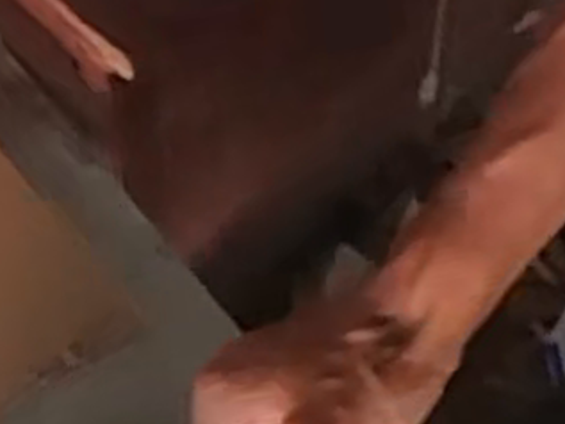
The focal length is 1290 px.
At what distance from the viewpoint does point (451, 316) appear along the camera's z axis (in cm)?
47.5

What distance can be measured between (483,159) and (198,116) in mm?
500

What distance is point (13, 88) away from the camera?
0.788 meters

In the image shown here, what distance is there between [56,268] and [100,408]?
0.083 metres

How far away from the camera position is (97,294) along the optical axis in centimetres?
72.4

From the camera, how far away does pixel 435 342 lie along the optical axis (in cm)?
47.2

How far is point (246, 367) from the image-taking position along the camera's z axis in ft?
1.596

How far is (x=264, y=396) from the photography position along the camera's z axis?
0.474m

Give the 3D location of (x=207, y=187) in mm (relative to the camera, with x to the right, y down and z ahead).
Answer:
(-61, -19, 1050)

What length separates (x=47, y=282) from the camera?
2.360ft

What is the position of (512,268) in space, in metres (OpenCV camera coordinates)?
(0.081, 0.020, 0.481)

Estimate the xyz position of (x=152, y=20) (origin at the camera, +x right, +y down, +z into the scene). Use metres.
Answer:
(-0.077, -0.113, 0.759)

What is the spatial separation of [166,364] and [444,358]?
0.283 metres

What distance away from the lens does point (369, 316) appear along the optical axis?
0.476 meters

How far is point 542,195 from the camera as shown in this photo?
47.4 cm
